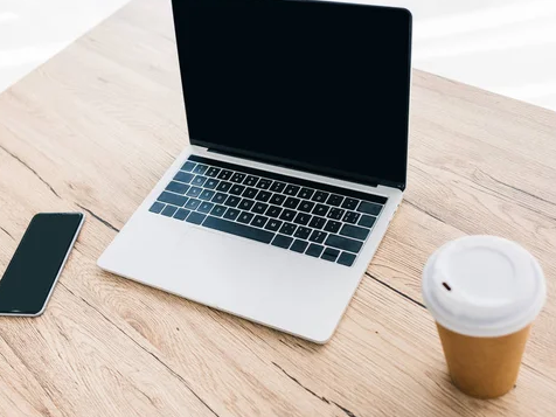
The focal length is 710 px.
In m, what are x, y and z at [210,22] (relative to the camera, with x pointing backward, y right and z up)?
(-0.93, -0.09, 0.24)

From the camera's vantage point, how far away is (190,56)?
97cm

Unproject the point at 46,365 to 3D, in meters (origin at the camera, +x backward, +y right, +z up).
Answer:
(-0.84, -0.28, -0.19)

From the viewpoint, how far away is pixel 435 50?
229 cm

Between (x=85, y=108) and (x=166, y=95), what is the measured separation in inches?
5.6

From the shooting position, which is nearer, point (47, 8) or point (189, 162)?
point (189, 162)

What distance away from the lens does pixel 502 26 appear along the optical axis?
231 cm

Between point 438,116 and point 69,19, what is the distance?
6.83 ft

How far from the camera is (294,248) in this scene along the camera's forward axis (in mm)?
895

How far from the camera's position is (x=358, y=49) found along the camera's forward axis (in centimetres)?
85

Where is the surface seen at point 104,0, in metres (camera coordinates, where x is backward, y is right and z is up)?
(-2.83, -0.69, 0.83)

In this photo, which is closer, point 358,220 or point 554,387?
point 554,387

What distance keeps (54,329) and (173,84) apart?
51 cm

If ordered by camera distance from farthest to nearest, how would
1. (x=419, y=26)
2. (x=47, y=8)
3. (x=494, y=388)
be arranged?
(x=47, y=8), (x=419, y=26), (x=494, y=388)

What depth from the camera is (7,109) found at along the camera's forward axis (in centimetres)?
124

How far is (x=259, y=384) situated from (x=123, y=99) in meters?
0.62

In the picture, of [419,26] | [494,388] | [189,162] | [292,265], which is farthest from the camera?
[419,26]

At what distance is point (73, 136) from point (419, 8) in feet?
5.37

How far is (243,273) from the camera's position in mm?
883

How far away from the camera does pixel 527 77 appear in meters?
2.12

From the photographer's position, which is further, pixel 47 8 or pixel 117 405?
pixel 47 8

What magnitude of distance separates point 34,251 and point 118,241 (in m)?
0.12

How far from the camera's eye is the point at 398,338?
0.81m
